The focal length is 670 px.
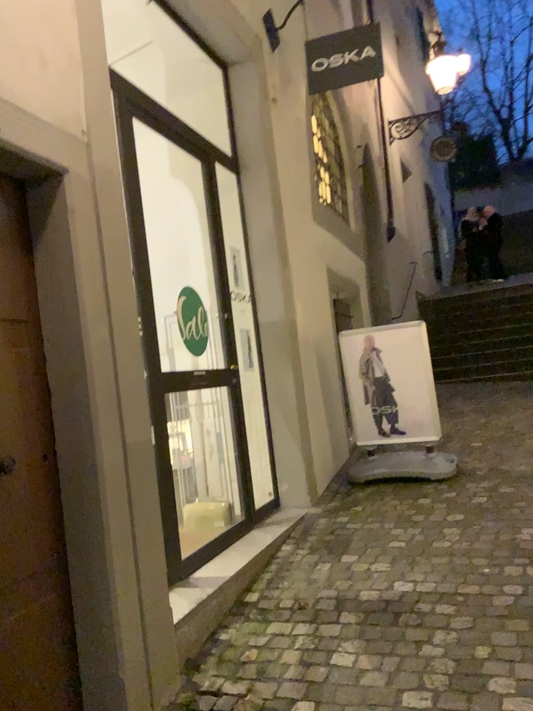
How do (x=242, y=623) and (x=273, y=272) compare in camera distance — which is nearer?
(x=242, y=623)

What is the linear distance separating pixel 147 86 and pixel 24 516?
8.81 ft

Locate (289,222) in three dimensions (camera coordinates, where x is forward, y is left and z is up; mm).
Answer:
(4965, -173, 988)

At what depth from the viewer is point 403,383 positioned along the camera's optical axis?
4.91 metres

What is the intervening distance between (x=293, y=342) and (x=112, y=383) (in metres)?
2.38

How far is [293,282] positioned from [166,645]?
2.89 meters

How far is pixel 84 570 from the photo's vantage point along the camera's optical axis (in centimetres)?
234

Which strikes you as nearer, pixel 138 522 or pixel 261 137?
pixel 138 522

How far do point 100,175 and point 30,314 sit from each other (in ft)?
2.00

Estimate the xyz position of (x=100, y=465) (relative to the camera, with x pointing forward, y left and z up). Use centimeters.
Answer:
(235, 58, -38)

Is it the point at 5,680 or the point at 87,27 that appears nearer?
the point at 5,680

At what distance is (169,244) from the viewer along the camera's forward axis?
15.0 ft

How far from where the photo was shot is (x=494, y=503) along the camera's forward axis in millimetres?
4065

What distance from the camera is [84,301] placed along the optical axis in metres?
2.39

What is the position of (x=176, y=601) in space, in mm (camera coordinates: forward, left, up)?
(2845, 380, -1035)

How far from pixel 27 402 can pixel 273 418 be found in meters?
2.44

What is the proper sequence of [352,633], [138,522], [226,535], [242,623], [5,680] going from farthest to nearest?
[226,535] > [242,623] > [352,633] > [138,522] > [5,680]

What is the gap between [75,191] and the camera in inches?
95.6

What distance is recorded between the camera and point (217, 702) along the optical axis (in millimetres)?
2396

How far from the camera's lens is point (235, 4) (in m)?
4.37

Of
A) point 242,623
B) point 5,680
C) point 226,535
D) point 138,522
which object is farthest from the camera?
point 226,535

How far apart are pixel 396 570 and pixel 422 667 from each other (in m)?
0.86

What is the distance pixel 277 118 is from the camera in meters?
4.95
